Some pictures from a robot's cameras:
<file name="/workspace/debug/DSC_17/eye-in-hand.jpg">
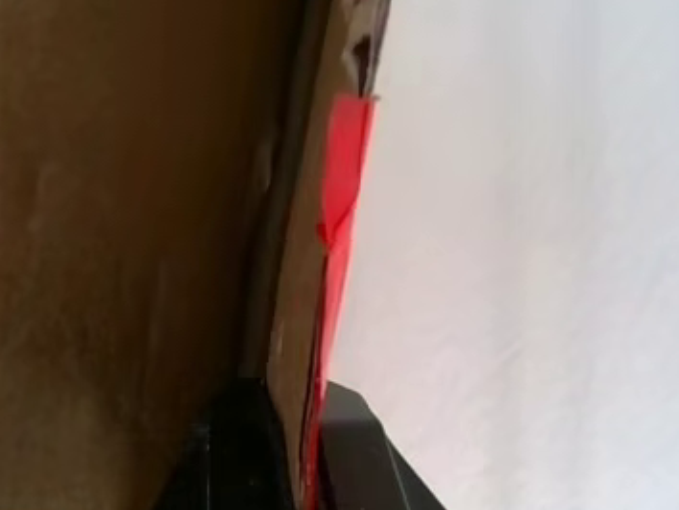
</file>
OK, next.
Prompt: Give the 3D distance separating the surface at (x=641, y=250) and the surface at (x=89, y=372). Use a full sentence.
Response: The distance of the surface at (x=641, y=250) from the surface at (x=89, y=372) is about 13.8 cm.

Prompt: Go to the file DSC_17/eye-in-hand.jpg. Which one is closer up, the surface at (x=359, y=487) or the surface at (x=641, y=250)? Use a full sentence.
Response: Of the surface at (x=359, y=487) and the surface at (x=641, y=250), the camera is closer to the surface at (x=359, y=487).

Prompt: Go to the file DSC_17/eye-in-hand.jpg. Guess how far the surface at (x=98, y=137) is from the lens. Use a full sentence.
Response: The distance between the lens and the surface at (x=98, y=137) is 8.0 cm.

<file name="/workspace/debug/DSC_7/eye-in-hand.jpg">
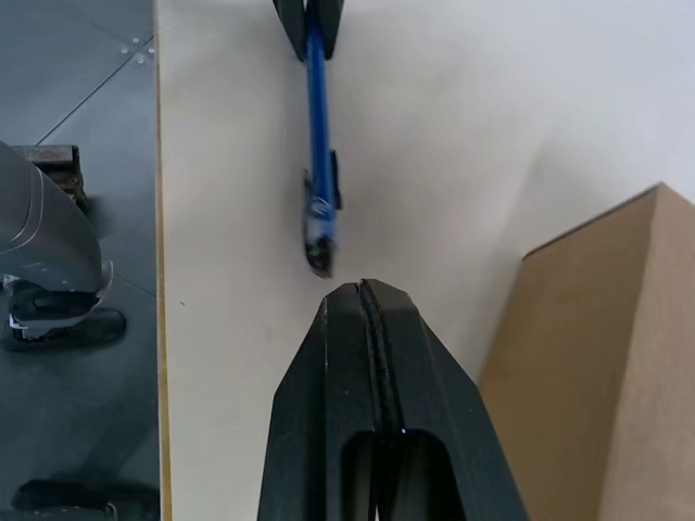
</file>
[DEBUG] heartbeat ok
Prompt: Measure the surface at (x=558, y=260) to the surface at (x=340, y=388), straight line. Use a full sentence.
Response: In the real scene, the surface at (x=558, y=260) and the surface at (x=340, y=388) are separated by 11.1 cm, point to point.

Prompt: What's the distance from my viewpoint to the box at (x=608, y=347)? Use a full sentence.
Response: The distance from the camera to the box at (x=608, y=347) is 10.2 cm.

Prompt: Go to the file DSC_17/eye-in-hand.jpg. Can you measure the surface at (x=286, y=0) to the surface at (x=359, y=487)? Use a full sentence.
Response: distance from the surface at (x=286, y=0) to the surface at (x=359, y=487) is roughly 6.0 cm

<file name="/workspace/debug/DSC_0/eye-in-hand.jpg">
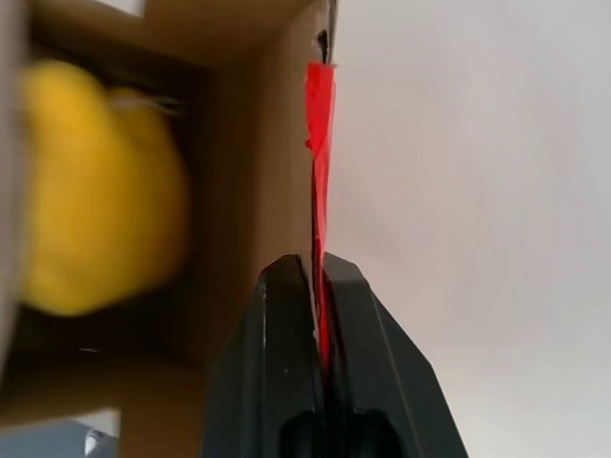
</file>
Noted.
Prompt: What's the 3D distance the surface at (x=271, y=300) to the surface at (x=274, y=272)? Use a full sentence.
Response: Going straight from the surface at (x=271, y=300) to the surface at (x=274, y=272) covers 0.7 cm.

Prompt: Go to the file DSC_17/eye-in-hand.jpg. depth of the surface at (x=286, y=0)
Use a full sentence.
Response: The surface at (x=286, y=0) lies at roughly 9.6 cm from the camera.

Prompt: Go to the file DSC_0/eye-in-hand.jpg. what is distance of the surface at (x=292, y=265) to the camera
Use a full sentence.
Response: The z-distance from the camera to the surface at (x=292, y=265) is 7.9 cm.

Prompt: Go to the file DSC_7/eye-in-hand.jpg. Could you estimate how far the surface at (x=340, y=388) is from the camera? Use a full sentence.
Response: The distance between the lens and the surface at (x=340, y=388) is 6.2 cm.

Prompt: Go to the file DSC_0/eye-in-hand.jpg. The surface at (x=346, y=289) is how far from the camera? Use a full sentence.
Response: The camera is separated from the surface at (x=346, y=289) by 7.3 cm.

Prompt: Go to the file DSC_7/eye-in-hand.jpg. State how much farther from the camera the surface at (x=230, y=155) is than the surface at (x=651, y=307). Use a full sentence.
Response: From the camera, the surface at (x=230, y=155) is more distant than the surface at (x=651, y=307) by 4.6 cm.

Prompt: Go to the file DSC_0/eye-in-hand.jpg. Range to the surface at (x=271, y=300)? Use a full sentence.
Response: The camera is separated from the surface at (x=271, y=300) by 6.9 cm.

